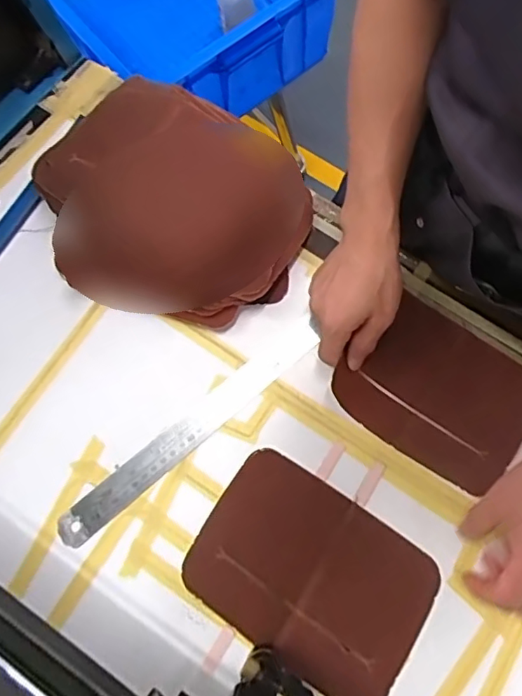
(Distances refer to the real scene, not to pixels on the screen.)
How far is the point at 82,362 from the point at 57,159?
0.200 m

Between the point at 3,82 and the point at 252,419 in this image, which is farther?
the point at 3,82

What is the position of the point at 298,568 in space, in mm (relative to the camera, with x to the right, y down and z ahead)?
(38, 182, 511)

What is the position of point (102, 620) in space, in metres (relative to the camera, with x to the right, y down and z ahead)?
(-0.120, 0.211, 0.517)

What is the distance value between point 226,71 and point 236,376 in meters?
0.446

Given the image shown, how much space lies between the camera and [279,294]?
547 millimetres

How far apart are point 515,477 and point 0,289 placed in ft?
1.654

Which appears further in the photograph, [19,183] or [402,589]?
[19,183]

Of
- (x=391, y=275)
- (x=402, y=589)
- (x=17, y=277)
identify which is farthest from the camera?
(x=17, y=277)

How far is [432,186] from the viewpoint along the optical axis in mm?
438

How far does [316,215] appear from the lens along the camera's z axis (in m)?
0.556

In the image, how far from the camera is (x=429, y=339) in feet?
1.718

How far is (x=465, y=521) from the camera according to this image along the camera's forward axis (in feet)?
1.536

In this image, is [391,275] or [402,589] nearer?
[391,275]

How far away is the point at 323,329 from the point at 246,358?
0.099 m

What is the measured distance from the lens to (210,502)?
527 mm

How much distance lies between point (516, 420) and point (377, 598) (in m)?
0.198

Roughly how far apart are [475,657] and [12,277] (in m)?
0.542

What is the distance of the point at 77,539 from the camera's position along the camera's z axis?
0.533 m

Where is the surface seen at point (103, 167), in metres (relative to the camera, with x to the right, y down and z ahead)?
(-0.152, -0.181, 0.535)

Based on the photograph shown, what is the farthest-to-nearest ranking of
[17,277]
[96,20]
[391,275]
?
[96,20], [17,277], [391,275]

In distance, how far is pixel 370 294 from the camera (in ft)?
1.485

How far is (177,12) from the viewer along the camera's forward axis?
86.9cm
